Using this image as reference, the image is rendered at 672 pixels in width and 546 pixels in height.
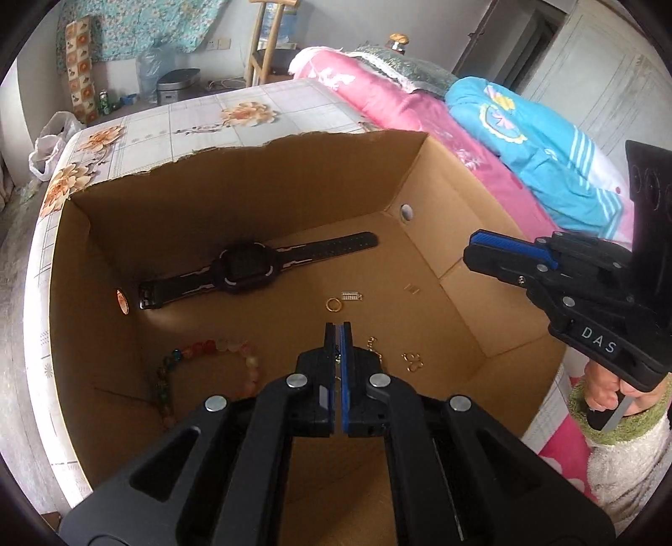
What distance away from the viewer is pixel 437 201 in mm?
238

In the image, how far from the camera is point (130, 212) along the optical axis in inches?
4.81

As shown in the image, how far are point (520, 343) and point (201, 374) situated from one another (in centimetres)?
27.8

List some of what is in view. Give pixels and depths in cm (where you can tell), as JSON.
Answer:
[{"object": "open cardboard box", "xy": [294, 143], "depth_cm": 16.0}, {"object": "blue quilt", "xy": [537, 138]}, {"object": "bead bracelet", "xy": [210, 348]}, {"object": "gold ring", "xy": [332, 304]}, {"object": "black watch", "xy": [245, 270], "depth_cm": 20.0}]

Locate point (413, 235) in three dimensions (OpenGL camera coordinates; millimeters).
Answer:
(86, 36, -285)

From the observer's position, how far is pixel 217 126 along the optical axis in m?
0.329

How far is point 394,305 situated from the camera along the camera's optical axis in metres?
0.238

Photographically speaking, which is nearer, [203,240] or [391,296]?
[203,240]

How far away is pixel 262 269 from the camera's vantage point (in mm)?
205

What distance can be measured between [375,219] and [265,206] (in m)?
0.139

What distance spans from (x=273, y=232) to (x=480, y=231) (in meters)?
0.171

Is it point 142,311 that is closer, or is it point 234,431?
point 234,431

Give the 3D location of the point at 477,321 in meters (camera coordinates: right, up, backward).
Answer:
(0.144, -0.056, -0.235)

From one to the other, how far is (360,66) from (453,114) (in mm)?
276

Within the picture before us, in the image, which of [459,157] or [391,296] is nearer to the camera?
[391,296]

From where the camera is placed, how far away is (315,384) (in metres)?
0.079

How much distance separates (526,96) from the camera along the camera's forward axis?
5.442 ft

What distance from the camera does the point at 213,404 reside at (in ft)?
0.208
